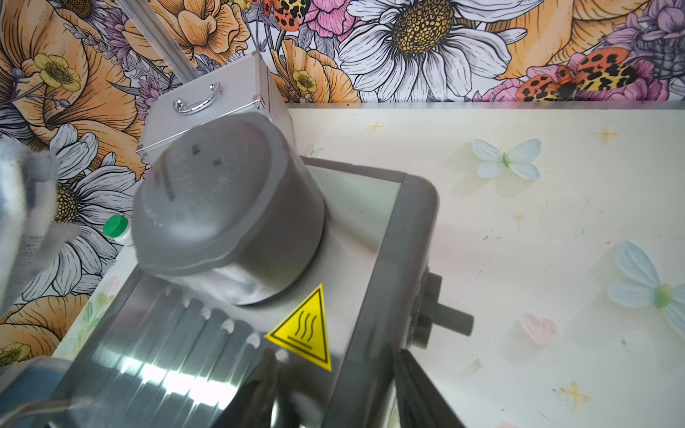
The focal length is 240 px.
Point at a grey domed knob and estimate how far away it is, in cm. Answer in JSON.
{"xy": [222, 200], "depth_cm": 8.5}
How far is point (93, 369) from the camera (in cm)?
13.4
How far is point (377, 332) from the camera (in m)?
0.099
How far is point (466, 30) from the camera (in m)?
0.412
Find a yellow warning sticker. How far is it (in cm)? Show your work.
Location: (307, 329)
Opposite edges: (267, 333), (326, 327)
Span in the image = sqrt((326 - 267)^2 + (333 - 327)^2) = 59 px
Actual span ≈ 2.8 cm
Depth = focal length * actual span / span in the image = 240 * 2.8 / 59 = 11.4 cm
